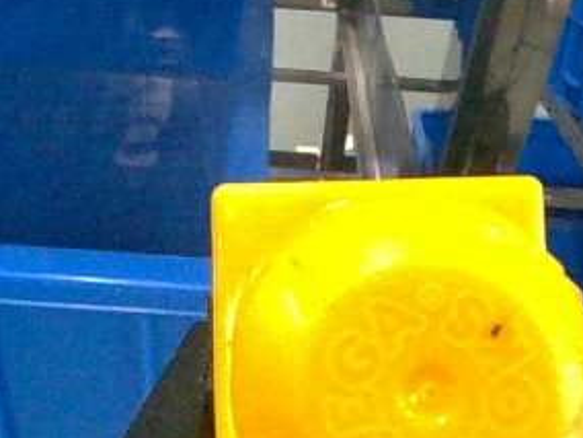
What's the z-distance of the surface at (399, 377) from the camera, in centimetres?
The depth is 6.5 cm.
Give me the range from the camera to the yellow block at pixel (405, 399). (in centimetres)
Estimated at 6.6 cm.
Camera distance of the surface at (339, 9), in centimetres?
108.5 cm.
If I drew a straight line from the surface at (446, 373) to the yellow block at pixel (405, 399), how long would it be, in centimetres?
About 0.4 cm apart.
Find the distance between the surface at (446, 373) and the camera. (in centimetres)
The depth is 6.7 cm.
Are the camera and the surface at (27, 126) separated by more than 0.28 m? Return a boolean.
True
